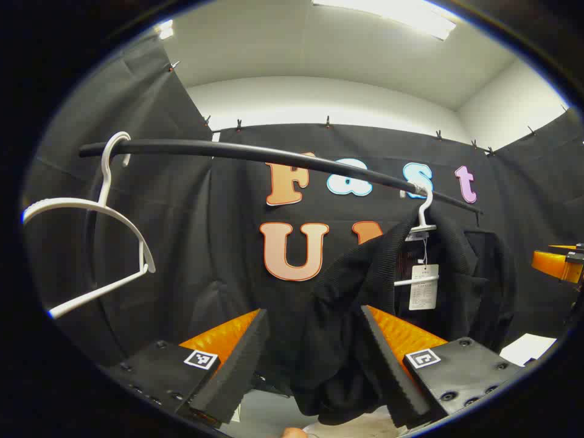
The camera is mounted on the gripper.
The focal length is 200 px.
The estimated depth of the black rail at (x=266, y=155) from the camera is 18.8 centimeters.
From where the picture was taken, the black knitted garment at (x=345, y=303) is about 29.4 centimeters away.
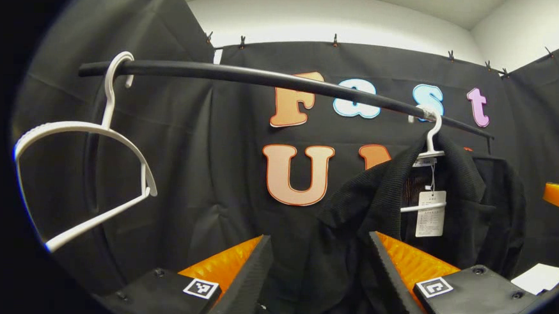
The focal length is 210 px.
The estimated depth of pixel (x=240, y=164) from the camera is 105.0 centimeters.
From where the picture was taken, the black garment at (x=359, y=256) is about 29.0 centimeters away.
